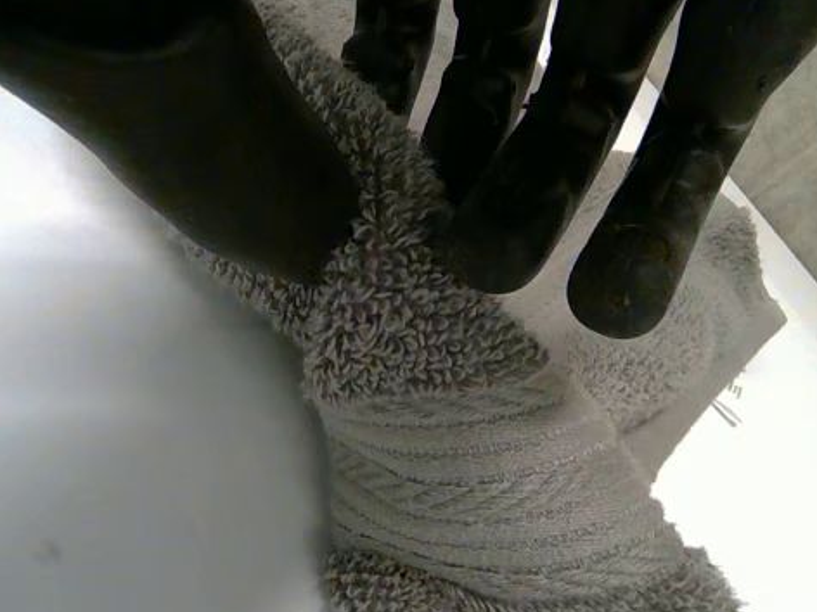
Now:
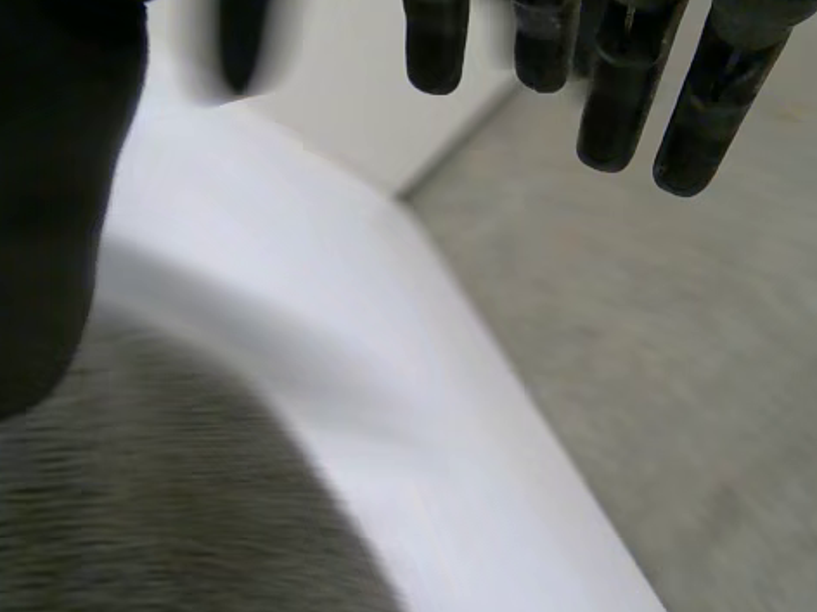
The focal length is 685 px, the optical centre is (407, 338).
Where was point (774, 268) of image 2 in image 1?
out of view
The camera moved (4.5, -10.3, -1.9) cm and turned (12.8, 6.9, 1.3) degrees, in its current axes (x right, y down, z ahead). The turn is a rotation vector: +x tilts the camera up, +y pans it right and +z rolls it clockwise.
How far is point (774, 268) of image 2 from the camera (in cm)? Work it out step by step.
Same point in image 1: out of view, so can't triangulate
Depth ~ 63.8 cm
